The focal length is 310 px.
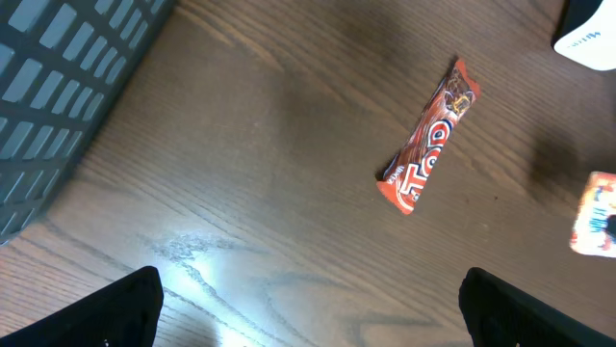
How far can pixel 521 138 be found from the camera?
1.239 feet

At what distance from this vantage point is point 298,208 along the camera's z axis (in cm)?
33.8

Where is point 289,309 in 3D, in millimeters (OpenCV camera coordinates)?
(-23, 146, 336)

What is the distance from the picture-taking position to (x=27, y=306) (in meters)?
0.298

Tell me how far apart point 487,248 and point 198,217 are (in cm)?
33.3

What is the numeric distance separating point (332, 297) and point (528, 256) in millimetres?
248

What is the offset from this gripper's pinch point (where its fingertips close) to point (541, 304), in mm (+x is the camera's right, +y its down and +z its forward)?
(53, -4, -25)

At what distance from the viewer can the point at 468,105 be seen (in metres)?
0.354

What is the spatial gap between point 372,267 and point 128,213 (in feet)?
0.865

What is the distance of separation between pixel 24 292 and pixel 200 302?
0.164m

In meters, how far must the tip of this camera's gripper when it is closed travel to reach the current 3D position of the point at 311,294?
0.262

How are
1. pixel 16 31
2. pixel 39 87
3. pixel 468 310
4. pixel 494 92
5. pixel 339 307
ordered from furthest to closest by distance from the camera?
1. pixel 494 92
2. pixel 339 307
3. pixel 39 87
4. pixel 16 31
5. pixel 468 310

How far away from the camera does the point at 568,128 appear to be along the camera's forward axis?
15.26 inches

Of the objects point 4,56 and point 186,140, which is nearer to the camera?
point 4,56

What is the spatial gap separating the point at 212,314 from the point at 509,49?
1.504 ft

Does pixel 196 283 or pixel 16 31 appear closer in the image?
pixel 16 31

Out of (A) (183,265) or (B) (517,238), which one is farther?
(B) (517,238)

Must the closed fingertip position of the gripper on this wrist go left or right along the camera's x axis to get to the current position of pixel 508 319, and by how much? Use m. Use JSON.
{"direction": "right", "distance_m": 0.048}

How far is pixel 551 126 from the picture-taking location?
15.13 inches

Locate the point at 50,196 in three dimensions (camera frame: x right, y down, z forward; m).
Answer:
(-0.244, 0.020, 0.290)

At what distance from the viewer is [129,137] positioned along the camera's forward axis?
0.313m

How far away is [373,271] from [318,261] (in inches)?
2.55

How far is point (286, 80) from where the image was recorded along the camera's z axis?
337 mm

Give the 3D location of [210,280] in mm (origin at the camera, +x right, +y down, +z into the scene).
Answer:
(-104, 110, 324)

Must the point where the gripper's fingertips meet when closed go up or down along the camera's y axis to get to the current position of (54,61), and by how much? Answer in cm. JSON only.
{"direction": "up", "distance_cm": 10.1}

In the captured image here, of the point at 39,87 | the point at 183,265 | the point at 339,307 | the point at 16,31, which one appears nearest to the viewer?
the point at 16,31

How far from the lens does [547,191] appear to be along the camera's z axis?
0.383 metres
